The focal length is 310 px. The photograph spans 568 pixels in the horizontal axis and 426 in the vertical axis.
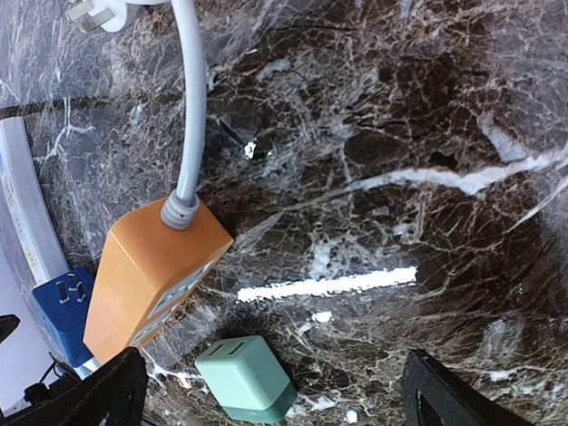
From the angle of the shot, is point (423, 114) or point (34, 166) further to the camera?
point (34, 166)

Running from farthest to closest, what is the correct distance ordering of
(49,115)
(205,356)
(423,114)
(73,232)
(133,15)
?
1. (73,232)
2. (49,115)
3. (205,356)
4. (133,15)
5. (423,114)

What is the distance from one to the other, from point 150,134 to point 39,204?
0.707 feet

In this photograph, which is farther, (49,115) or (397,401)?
(49,115)

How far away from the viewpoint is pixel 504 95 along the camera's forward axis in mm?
74

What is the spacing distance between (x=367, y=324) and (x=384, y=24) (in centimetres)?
11.4

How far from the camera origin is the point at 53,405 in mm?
51

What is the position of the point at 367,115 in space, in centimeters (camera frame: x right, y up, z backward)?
(2.8, 3.2, -9.8)

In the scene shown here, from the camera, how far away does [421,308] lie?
0.355 ft

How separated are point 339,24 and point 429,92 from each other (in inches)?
1.49

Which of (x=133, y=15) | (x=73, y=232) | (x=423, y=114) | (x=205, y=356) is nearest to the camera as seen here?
(x=423, y=114)

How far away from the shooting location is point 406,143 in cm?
9.4

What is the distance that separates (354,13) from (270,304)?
0.420 ft

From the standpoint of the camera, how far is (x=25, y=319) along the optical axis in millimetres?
614

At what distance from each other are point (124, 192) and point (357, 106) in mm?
149

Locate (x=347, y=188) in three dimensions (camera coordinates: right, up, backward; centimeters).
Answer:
(2.3, 0.9, -10.9)

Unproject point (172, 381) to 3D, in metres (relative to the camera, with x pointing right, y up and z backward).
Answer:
(-0.096, -0.147, -0.232)

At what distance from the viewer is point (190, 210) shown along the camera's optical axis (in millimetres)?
113

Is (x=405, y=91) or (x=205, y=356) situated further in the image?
(x=205, y=356)

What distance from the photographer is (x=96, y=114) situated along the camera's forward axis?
17.1cm

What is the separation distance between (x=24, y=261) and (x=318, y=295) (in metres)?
0.570

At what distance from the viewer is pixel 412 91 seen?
0.088m

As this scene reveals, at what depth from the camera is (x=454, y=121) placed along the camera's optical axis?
8.5cm
